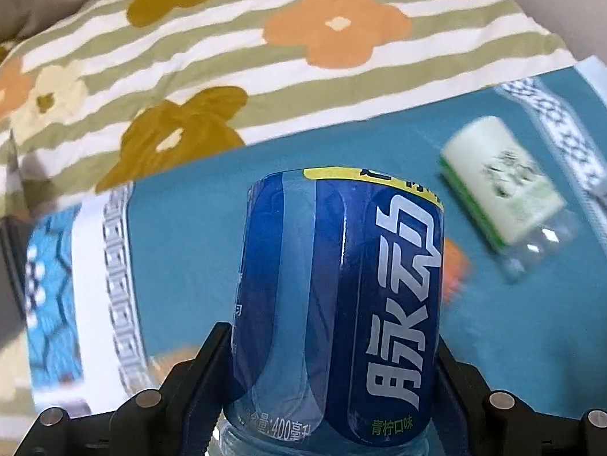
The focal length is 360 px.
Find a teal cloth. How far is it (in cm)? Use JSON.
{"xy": [192, 244], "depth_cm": 25.7}
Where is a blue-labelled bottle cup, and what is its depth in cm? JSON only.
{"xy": [341, 314], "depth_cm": 7.9}
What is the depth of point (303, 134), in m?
0.309
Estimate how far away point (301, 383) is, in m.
0.077
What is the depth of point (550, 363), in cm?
21.8
